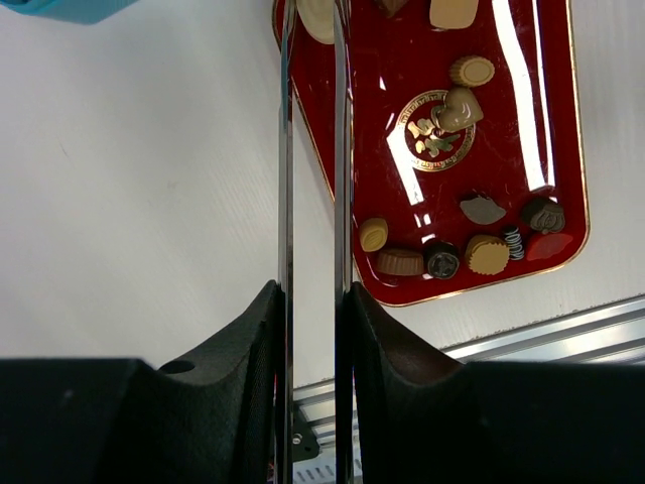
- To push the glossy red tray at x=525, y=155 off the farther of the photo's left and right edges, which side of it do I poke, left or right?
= right
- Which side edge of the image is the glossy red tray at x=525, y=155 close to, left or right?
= right
